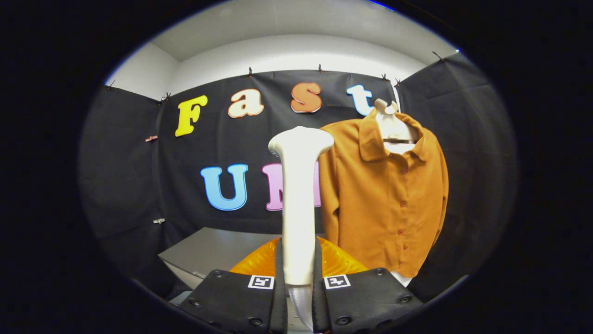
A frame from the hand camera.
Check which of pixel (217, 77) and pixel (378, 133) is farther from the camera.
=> Pixel (217, 77)
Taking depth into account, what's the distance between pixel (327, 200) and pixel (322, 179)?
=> About 57 millimeters
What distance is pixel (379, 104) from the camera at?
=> About 349 millimeters
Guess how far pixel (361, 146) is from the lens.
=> About 332 millimeters
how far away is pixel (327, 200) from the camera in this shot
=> About 336 millimeters
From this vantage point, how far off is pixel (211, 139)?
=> About 807 millimeters
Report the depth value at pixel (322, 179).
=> About 349 millimeters
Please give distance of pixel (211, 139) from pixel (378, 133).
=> About 889 millimeters
